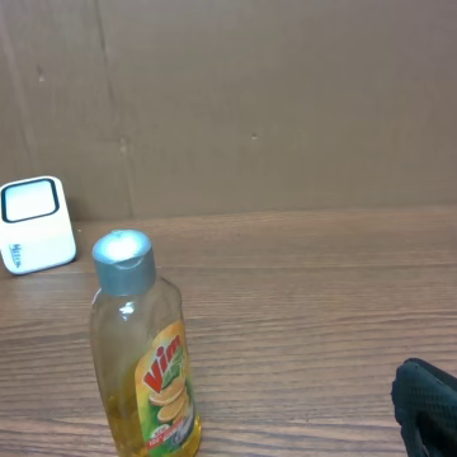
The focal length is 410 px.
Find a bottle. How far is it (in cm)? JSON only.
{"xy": [141, 357], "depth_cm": 22.0}
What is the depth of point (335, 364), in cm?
33.9
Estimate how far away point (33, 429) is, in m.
0.310
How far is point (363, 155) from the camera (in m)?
0.585
